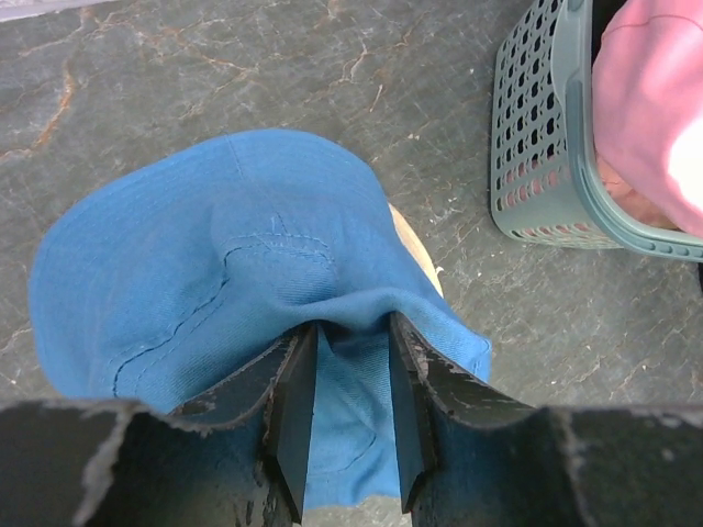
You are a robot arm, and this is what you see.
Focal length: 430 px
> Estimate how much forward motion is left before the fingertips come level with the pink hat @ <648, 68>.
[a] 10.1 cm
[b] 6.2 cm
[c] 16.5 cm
[c] 16.5 cm
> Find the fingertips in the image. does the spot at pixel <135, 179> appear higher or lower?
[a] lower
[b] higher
[b] higher
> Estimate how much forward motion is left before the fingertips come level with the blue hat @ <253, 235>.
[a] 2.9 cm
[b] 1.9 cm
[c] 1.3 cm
[a] 2.9 cm
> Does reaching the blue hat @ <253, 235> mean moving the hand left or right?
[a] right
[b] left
[b] left
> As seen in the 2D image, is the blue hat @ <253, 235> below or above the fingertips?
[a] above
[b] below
[a] above
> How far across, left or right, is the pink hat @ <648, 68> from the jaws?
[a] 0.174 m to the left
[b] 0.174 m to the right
[b] 0.174 m to the right
